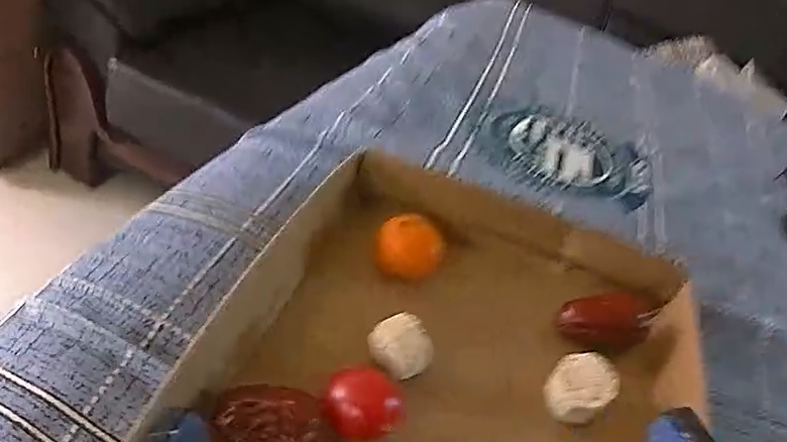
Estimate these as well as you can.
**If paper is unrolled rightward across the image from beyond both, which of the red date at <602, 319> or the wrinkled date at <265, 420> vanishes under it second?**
The red date.

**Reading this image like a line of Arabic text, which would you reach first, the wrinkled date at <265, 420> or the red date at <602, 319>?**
The red date.

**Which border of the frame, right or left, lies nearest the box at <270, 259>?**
Left.

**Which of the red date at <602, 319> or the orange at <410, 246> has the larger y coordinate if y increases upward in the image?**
The orange.

